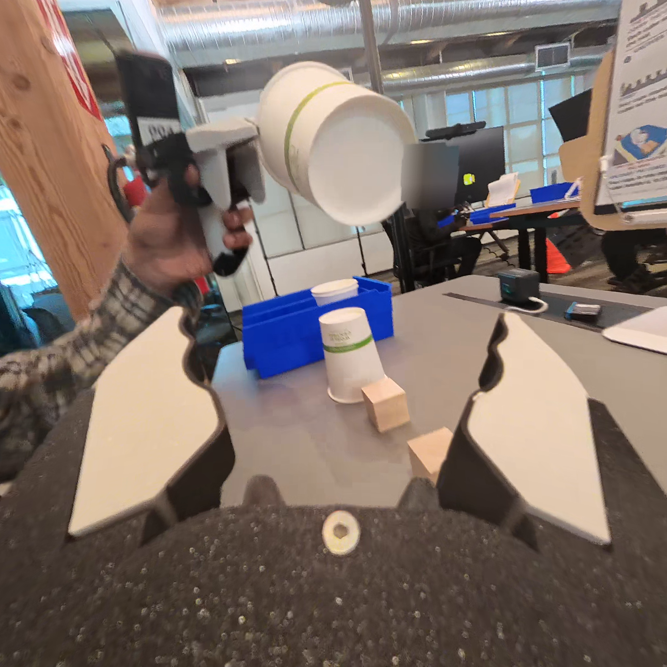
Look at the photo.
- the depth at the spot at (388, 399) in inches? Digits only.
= 13
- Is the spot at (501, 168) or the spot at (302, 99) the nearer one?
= spot at (302, 99)
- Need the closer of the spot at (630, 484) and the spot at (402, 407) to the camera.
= spot at (630, 484)
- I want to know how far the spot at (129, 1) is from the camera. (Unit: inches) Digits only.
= 66
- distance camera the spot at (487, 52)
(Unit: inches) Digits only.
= 181
